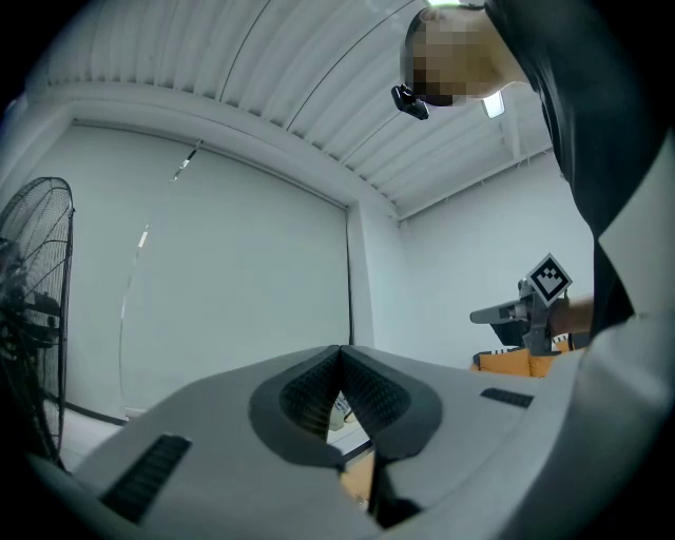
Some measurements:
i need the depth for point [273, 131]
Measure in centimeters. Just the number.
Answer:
119.1
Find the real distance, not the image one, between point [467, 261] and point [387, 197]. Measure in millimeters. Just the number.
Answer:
1333
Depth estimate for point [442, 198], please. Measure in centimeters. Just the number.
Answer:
173.6
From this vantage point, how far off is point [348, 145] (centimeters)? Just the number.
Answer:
143.0
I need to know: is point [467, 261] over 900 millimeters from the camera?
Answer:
yes
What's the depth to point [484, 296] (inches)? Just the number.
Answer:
54.2
